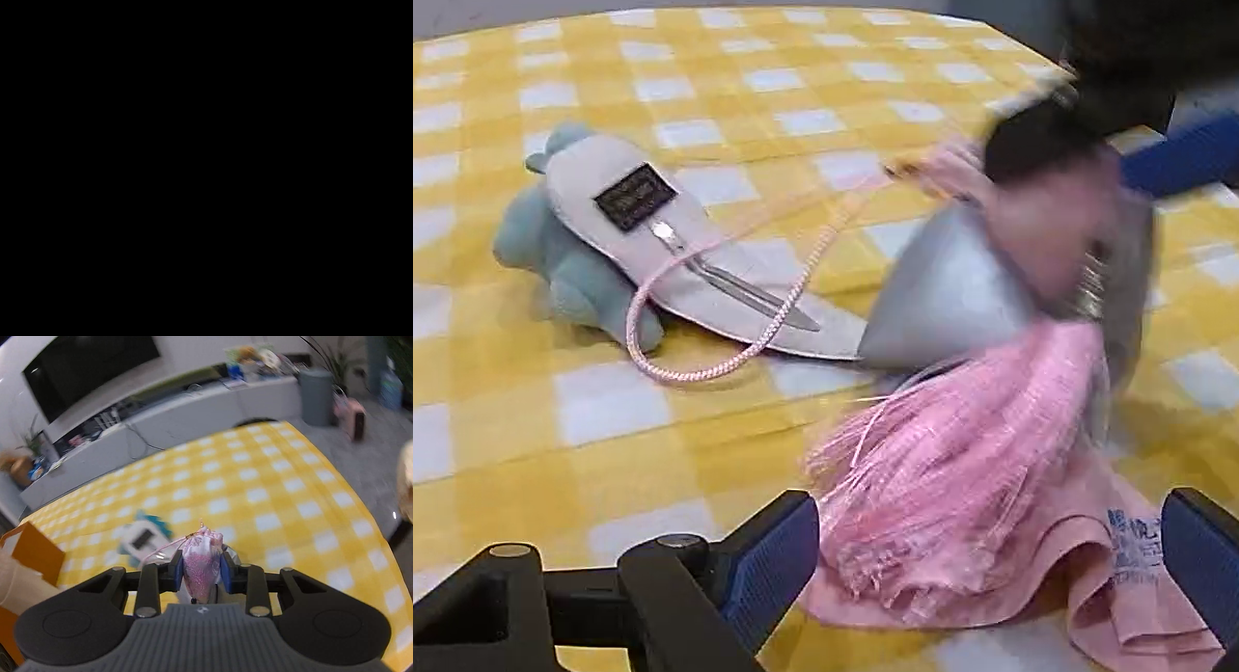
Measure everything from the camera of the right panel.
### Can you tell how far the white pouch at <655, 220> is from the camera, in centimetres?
23.4 cm.

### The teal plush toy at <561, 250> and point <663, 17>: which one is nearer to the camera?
The teal plush toy at <561, 250>.

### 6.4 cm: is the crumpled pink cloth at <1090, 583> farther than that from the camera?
Yes.

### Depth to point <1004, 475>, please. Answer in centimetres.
15.4 cm.

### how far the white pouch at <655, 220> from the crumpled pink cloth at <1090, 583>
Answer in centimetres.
16.2 cm.

